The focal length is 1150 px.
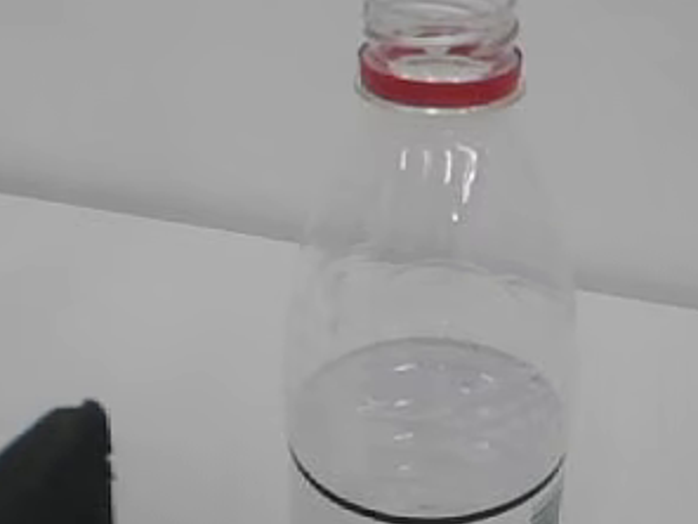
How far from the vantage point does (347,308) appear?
232mm

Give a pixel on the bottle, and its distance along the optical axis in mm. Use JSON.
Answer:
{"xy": [430, 485], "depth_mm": 232}

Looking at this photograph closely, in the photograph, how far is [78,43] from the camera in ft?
1.880

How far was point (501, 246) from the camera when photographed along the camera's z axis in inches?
21.73

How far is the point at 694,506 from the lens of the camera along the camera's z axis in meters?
0.415

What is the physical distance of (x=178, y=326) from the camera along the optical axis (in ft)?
1.691

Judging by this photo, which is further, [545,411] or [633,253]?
[633,253]

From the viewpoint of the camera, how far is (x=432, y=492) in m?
0.232

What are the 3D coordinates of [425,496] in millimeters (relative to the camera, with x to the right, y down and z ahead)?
(15, 47, 232)

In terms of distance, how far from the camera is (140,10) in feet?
1.813

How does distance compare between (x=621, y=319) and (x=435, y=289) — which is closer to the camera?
(x=435, y=289)

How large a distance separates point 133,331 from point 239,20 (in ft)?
0.495

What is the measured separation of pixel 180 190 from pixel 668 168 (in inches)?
9.73

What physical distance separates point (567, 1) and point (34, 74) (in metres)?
0.274

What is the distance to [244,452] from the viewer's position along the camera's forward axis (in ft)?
1.453

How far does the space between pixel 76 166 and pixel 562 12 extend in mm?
272

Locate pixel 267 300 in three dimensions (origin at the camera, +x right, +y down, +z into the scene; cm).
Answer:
(-3.7, 1.8, 53.4)

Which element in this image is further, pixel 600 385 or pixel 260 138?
pixel 260 138
